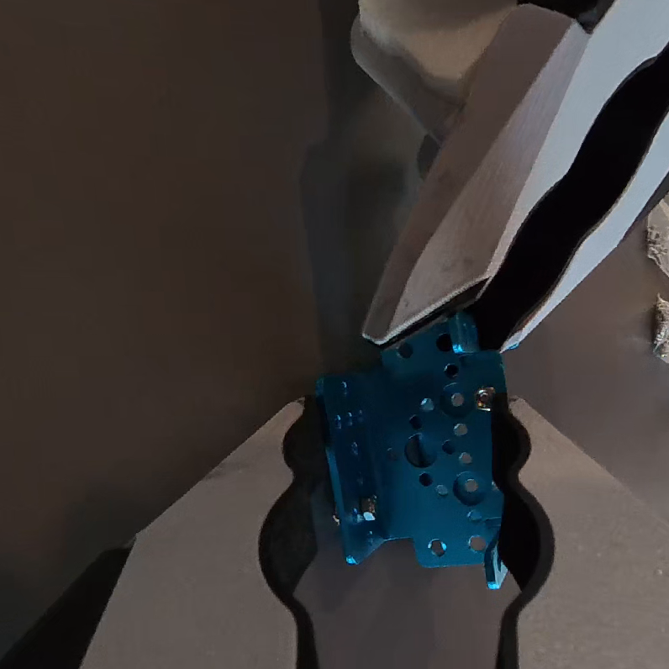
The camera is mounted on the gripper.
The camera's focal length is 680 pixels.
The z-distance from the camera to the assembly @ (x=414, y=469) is 5.8in.
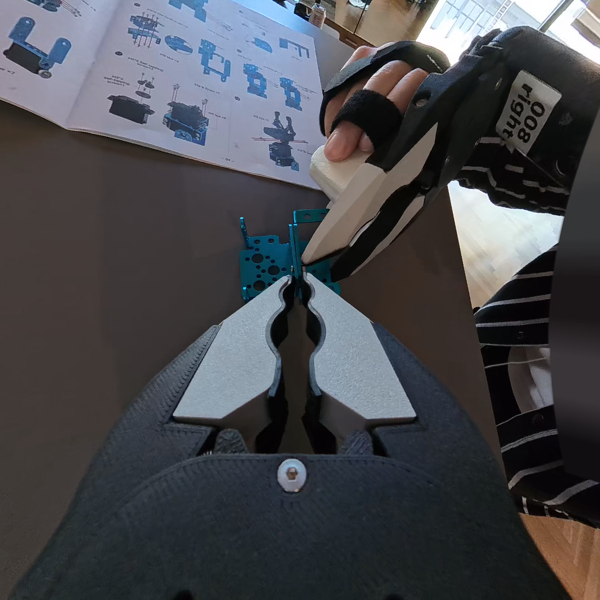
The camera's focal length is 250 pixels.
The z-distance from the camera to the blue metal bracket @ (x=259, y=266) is 6.9in.
